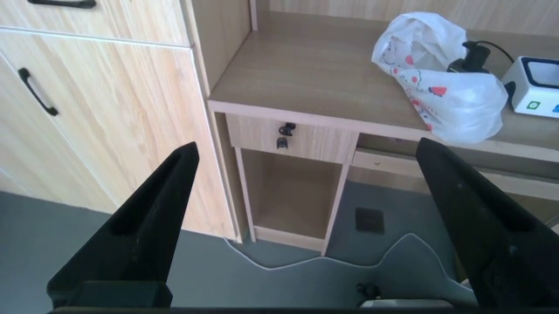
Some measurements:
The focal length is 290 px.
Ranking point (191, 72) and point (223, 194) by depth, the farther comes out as point (223, 194).
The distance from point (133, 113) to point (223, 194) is 31.6 centimetres.
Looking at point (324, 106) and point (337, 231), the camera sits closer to point (324, 106).
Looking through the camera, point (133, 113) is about 64.4 centimetres away.
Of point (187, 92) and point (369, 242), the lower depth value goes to point (187, 92).
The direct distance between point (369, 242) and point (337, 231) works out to 12.2 centimetres.
